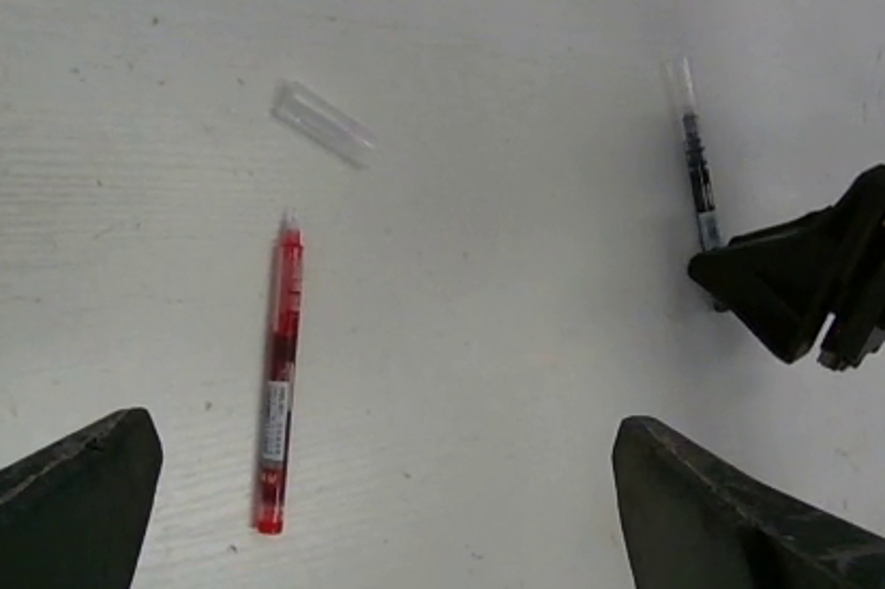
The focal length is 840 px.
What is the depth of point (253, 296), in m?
0.318
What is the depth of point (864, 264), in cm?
37.0
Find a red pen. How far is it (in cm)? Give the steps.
Position in the image: (273, 459)
Edge pixels: (267, 534), (293, 220)
Span in the image = √((293 − 267)² + (534 − 220)²) = 315 px
Real span ≈ 11.9 cm
Depth = focal length × real span / span in the image = 840 × 11.9 / 315 = 31.7 cm
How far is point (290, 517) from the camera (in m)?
0.330
